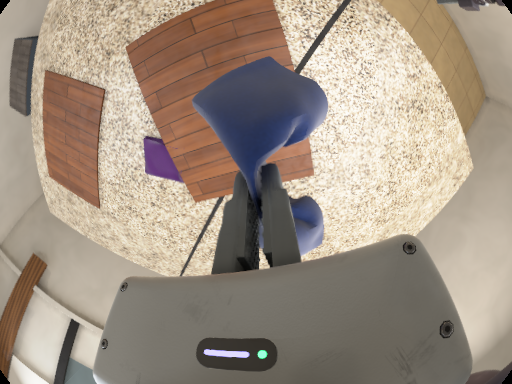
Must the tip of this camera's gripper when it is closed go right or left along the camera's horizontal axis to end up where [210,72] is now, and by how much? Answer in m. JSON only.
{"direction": "left", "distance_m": 0.114}

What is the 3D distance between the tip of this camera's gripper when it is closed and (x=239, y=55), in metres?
0.376

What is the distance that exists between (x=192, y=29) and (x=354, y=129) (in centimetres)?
51.5

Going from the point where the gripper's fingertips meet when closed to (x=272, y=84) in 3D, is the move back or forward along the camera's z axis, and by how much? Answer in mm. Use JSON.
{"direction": "back", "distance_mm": 23}

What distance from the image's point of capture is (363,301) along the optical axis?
0.032 meters

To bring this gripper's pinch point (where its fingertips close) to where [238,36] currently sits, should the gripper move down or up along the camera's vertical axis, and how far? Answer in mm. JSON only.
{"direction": "up", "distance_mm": 346}

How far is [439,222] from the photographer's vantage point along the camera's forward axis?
1.227m

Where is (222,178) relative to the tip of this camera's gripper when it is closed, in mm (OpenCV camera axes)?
(-104, -22, 416)

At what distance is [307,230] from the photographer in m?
0.140

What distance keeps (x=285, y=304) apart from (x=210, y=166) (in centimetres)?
52.9

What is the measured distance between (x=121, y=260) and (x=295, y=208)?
79.66 inches

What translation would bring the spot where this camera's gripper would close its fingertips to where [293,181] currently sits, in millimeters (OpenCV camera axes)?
(116, -15, 441)

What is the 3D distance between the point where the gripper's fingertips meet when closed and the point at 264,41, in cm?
38.7

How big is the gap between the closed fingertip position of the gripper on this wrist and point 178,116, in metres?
0.412

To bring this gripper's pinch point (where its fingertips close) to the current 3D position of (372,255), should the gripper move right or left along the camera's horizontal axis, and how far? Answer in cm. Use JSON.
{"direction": "right", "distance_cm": 2.7}

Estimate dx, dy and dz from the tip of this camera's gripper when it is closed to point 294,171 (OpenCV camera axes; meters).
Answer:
(0.111, -0.042, 0.401)

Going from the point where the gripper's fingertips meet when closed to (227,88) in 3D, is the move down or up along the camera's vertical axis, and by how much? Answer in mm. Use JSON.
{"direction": "up", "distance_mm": 57}

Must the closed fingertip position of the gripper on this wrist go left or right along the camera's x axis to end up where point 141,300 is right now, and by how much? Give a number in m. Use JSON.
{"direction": "left", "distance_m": 0.040}

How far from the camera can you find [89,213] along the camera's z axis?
2.273ft

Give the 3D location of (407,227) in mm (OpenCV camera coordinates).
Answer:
(787, 184, 741)
